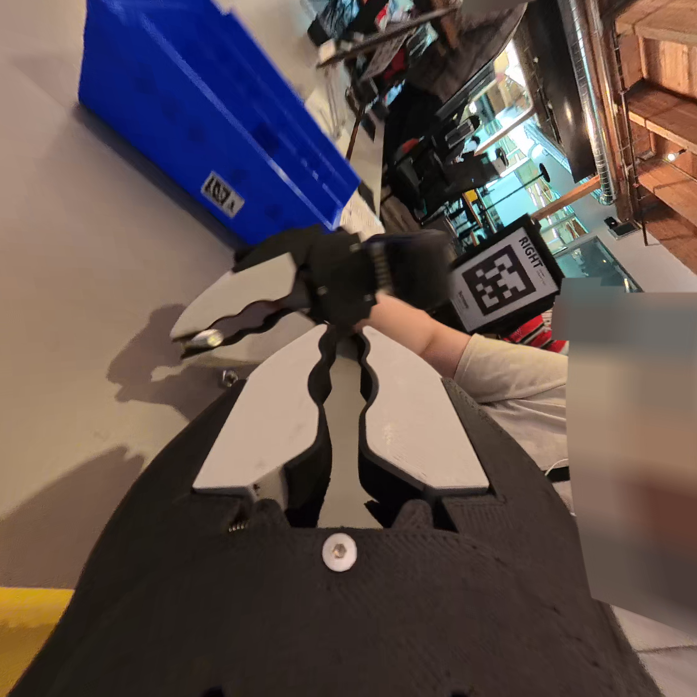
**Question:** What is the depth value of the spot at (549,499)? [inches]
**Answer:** It's 2.4in away.

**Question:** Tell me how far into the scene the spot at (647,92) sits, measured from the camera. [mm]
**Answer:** The depth is 4333mm.

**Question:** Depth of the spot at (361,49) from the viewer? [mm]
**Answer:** 633mm or so.

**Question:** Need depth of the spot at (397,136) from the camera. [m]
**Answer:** The spot at (397,136) sits about 1.949m away.

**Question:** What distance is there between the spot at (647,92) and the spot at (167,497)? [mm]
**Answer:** My estimate is 7269mm.

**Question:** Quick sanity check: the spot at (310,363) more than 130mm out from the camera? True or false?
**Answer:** false

